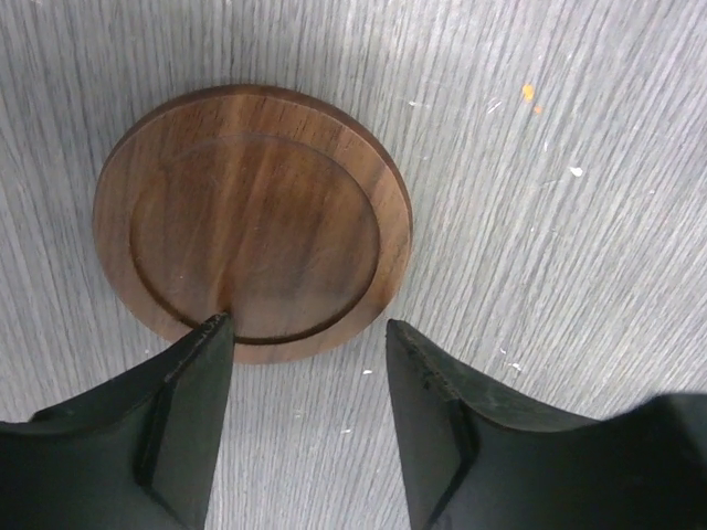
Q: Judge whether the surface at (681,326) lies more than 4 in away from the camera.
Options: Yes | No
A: Yes
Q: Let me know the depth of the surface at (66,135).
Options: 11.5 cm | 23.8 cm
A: 11.5 cm
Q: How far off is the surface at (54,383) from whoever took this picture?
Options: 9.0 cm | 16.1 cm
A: 16.1 cm
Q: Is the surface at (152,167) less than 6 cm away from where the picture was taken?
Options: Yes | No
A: No
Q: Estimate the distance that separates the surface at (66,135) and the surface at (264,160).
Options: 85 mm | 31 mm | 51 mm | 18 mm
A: 51 mm
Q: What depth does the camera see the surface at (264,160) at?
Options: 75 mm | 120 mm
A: 120 mm
